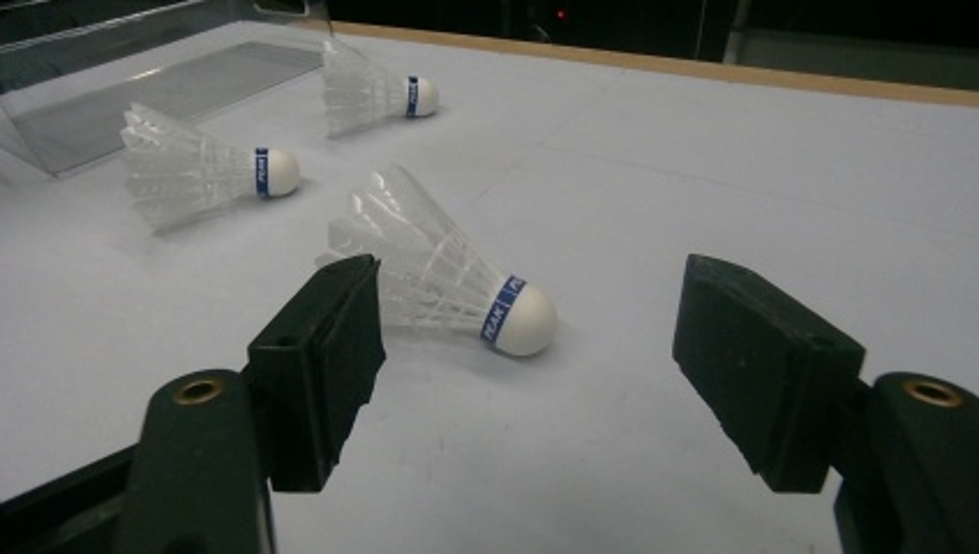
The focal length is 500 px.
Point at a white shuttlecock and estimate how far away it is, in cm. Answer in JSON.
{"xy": [444, 289], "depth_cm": 16.9}
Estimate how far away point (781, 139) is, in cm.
29.3
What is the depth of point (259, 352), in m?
0.068
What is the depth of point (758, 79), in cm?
39.0
